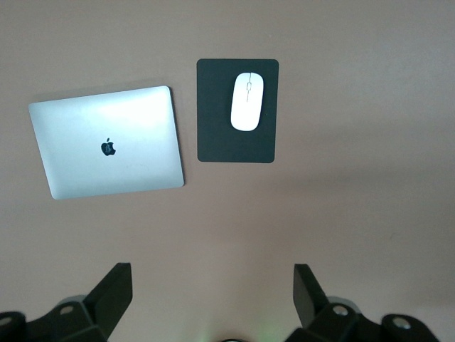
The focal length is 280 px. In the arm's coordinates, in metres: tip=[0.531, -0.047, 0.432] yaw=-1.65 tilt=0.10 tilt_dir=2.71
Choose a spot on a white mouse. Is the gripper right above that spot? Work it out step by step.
White mouse: pixel (249, 88)
Spot straight below the gripper: (232, 165)
Error right in the picture ≈ 0.037 m
Error up in the picture ≈ 0.155 m
Picture right, in the arm's axes = (cos(yaw), sin(yaw)) = (cos(-1.65), sin(-1.65)) = (-0.079, -0.997)
Picture up, in the arm's axes = (-sin(yaw), cos(yaw)) = (0.997, -0.079)
Move = error right * picture right + error up * picture up = 0.037 * (-0.079, -0.997) + 0.155 * (0.997, -0.079) = (0.152, -0.049) m
Target = tip + move = (0.531, -0.047) + (0.152, -0.049) = (0.683, -0.096) m
Distance to move = sqrt(0.152^2 + (-0.049)^2) = 0.160 m
Lined up (within 0.02 m)? 0.160 >= 0.02, so no
